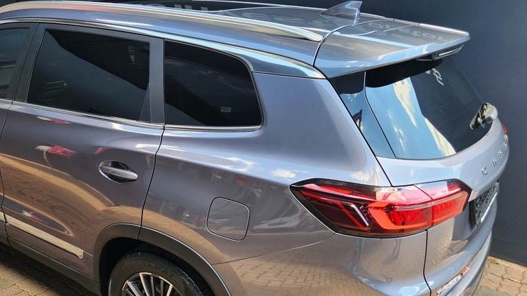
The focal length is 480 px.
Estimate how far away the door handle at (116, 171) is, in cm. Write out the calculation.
Edges: (99, 164), (137, 179)
Actual size ≈ 17.3 cm
Apparent size = √((137 - 99)² + (179 - 164)²) = 41 px
Distance from the camera = focal length × actual size / apparent size = 480 × 17.3 / 41 = 202.5 cm
